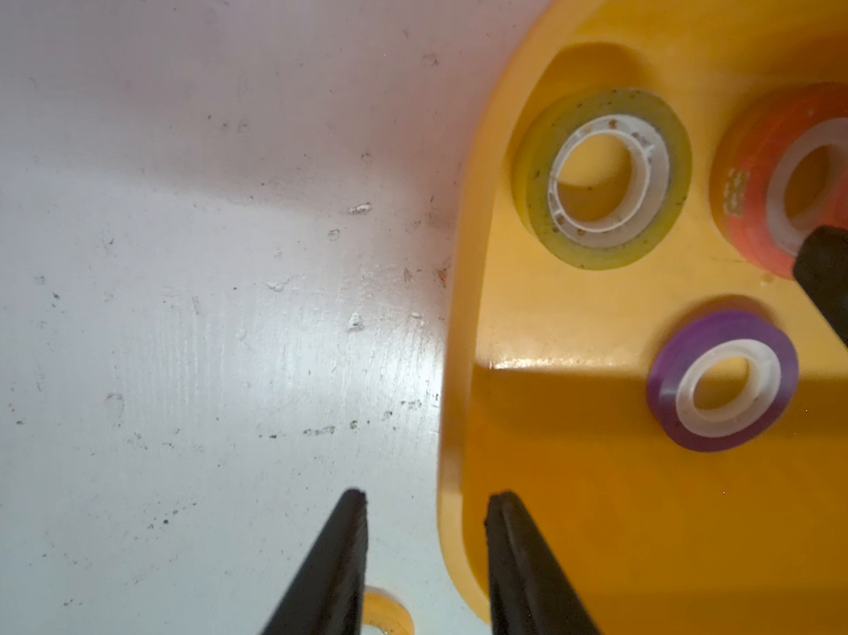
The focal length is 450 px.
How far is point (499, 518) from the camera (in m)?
0.086
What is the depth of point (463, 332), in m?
0.091
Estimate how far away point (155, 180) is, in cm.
14.0
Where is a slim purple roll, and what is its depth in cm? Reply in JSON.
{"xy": [732, 325], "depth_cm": 16.1}
